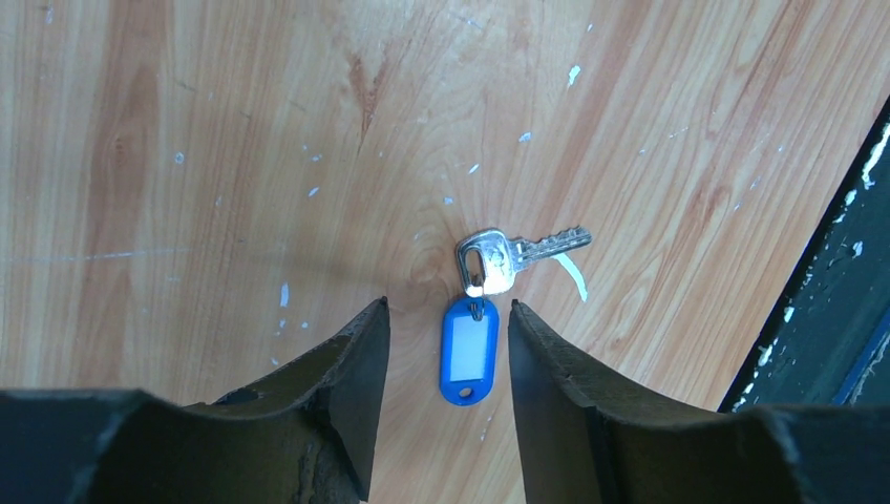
<question>Interpolating halfway from the silver key located at (511, 258) toward the black base rail located at (840, 316), is the new point to the right or left of where you started?</question>
<answer>right</answer>
<question>If you subtract the horizontal image position of the silver key located at (511, 258) from that of the black base rail located at (840, 316), measured from the left edge, is the result positive?</question>
<answer>yes</answer>
<question>Scanning the photo bottom row first and moving up, which gets encountered earlier, the silver key located at (511, 258) or the blue plastic tag located at (469, 352)?</question>
<answer>the blue plastic tag</answer>
